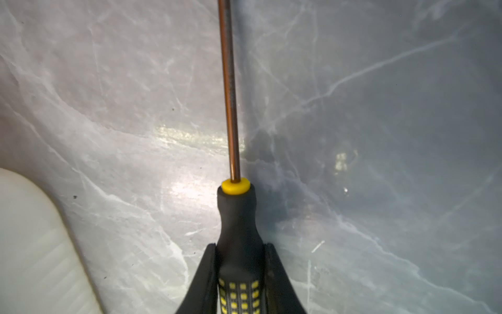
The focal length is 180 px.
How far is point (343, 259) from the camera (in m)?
0.107
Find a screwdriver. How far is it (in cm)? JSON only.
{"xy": [241, 272], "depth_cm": 8.1}
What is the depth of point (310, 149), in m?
0.087
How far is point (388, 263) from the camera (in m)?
0.101
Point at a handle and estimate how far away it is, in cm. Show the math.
Pixel: (239, 246)
Edge pixels: (217, 251), (263, 248)
Span in the image = sqrt((263 - 217)^2 + (251 - 248)^2) = 46 px
Actual span: about 2.3 cm
Depth = focal length * actual span / span in the image = 180 * 2.3 / 46 = 9.0 cm
